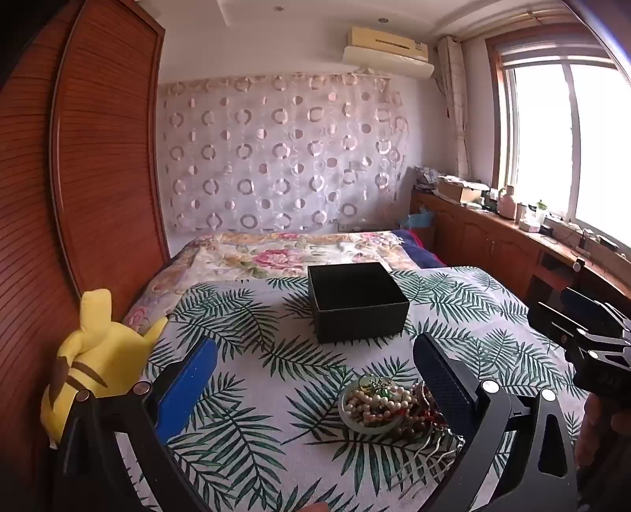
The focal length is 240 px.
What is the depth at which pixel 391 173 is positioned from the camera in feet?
6.92

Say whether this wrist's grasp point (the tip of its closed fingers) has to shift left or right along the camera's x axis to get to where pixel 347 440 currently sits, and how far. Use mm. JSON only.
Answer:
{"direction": "right", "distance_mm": 32}

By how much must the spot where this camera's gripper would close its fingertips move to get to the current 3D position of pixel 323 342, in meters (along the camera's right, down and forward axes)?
(0.012, 0.066, 0.189)

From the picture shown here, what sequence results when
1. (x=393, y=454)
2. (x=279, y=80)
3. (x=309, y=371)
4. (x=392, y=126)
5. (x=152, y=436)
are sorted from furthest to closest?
(x=392, y=126)
(x=279, y=80)
(x=309, y=371)
(x=393, y=454)
(x=152, y=436)

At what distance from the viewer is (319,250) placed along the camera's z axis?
1.38 meters

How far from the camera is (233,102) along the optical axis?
1.66m

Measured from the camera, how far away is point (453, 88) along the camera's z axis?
148.2cm

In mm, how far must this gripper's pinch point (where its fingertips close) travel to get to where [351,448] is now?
154

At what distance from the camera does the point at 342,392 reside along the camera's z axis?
0.23 m

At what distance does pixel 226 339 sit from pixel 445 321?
34.4 centimetres

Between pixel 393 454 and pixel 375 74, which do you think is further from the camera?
pixel 375 74

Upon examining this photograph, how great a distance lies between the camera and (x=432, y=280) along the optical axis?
0.47 meters

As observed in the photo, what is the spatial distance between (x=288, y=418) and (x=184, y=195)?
2243mm

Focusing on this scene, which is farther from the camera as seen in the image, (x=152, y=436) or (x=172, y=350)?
(x=172, y=350)

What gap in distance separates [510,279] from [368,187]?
4.854 feet

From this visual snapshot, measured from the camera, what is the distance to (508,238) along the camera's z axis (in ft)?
3.72

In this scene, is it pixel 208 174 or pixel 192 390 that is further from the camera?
pixel 208 174

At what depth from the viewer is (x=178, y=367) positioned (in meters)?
0.08

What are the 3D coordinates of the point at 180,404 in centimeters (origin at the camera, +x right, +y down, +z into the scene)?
(-4.9, 4.9, 6.7)

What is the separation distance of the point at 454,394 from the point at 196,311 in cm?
40.5

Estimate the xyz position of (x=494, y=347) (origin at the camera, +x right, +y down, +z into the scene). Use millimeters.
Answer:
(276, 123, 284)

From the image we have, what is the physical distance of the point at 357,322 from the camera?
0.31 meters

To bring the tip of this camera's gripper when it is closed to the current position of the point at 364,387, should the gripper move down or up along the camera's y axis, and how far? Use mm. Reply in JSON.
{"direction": "down", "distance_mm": 94}

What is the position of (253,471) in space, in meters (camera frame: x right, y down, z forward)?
(-0.057, 0.187, 0.160)

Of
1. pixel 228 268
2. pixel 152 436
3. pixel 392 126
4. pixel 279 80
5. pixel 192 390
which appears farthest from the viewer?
pixel 392 126

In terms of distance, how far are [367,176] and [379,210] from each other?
35.3cm

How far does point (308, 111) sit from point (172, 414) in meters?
2.24
